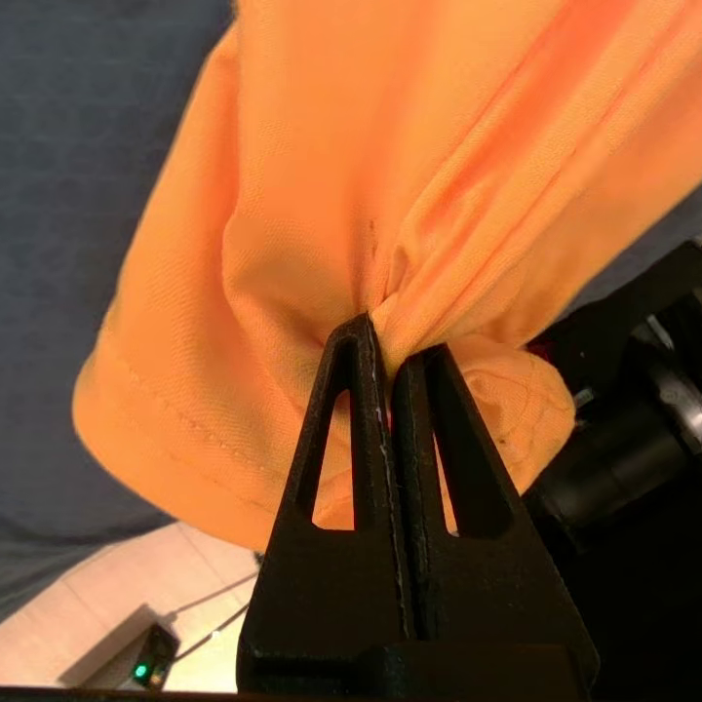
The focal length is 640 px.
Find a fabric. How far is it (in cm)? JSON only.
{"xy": [432, 152], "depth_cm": 11.6}
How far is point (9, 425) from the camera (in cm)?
16.3
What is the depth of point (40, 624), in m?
0.940
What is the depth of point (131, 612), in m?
0.929
